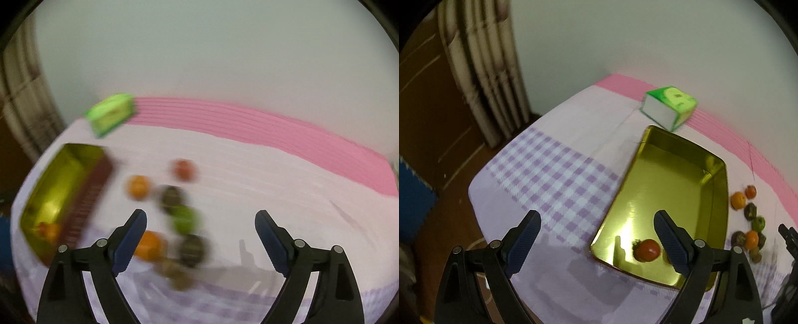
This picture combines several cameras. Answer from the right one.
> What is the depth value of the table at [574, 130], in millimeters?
313 mm
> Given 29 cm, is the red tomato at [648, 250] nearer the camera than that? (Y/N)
Y
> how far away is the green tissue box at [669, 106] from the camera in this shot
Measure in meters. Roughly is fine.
0.29 m
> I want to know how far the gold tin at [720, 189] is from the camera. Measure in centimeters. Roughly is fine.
21 cm
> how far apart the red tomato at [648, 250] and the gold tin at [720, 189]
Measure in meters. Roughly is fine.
0.18 m
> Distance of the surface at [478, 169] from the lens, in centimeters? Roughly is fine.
87 cm
